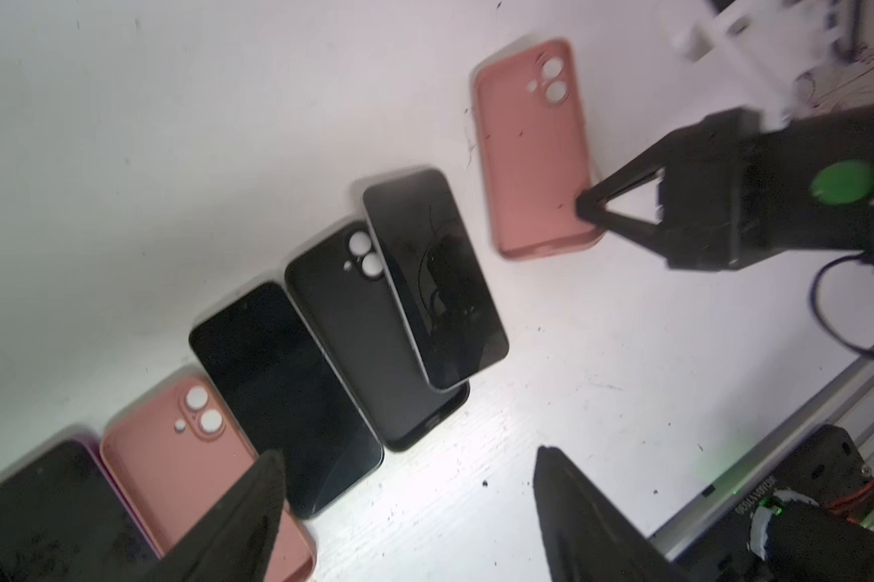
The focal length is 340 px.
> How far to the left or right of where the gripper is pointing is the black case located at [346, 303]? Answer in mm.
left by 45 millimetres
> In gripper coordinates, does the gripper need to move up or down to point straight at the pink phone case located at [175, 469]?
down
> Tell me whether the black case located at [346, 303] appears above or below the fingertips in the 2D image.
above
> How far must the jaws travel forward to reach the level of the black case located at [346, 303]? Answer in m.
0.154 metres
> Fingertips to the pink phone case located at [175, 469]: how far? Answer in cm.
21.5 centimetres
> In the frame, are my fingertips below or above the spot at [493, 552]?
above
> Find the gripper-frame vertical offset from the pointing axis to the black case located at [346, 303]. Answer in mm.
down by 41 millimetres
